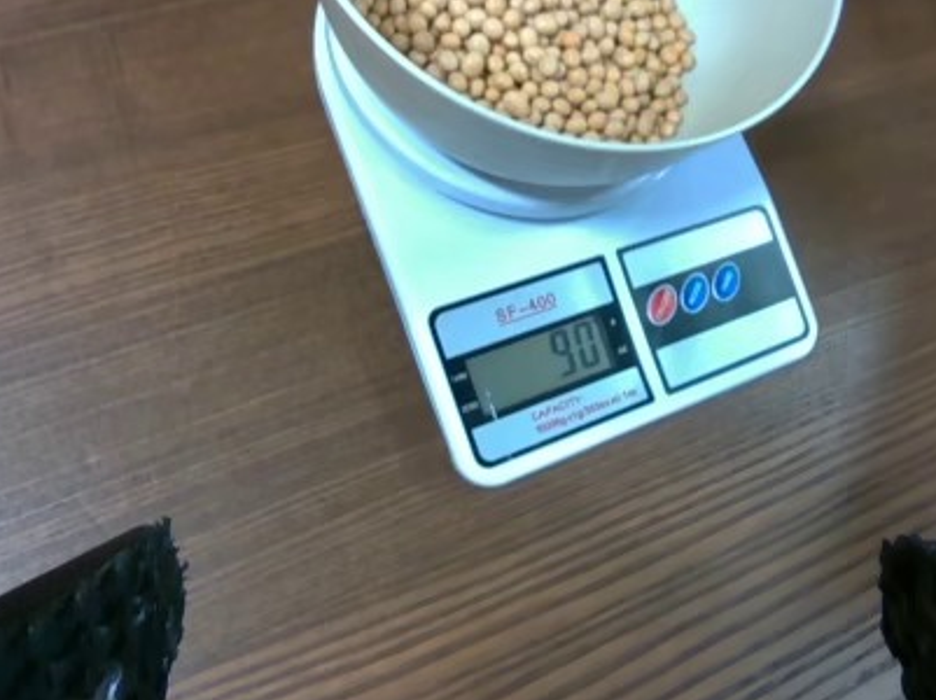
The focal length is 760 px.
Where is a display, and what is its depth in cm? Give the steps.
Pixel: (519, 372)
Edges: (476, 389), (605, 340)
Span in the image = √((605 − 476)² + (389 − 340)²) = 138 px
Actual span ≈ 4.8 cm
Depth = focal length × actual span / span in the image = 760 × 4.8 / 138 = 26.4 cm
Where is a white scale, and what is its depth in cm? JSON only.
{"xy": [603, 304], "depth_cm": 26.8}
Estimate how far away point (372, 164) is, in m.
0.257
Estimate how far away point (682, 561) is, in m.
0.271
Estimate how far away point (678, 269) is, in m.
0.279
